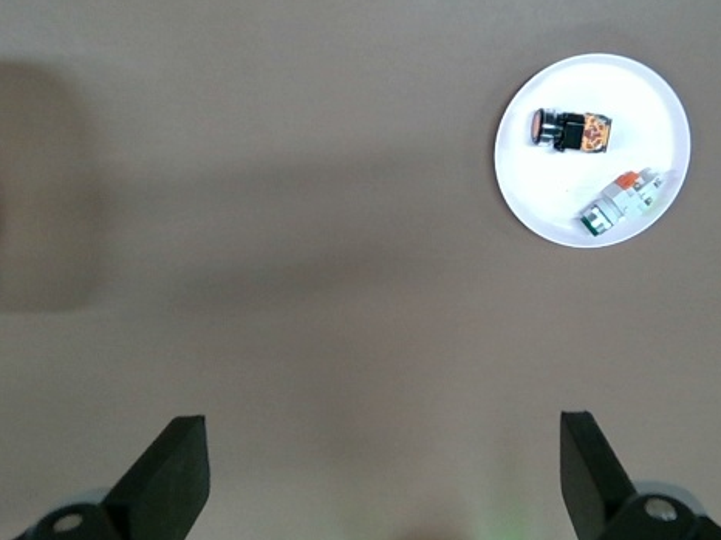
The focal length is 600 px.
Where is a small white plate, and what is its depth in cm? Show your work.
Position in the image: (548, 187)
Opposite edges: (495, 150), (689, 150)
Span in pixels = 689 - 495 = 194 px
Physical span ≈ 18.5 cm
Distance = focal length · physical span / span in pixels = 600 · 18.5 / 194 = 57.2 cm
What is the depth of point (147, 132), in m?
0.581
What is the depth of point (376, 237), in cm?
60.4
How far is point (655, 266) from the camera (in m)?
0.609
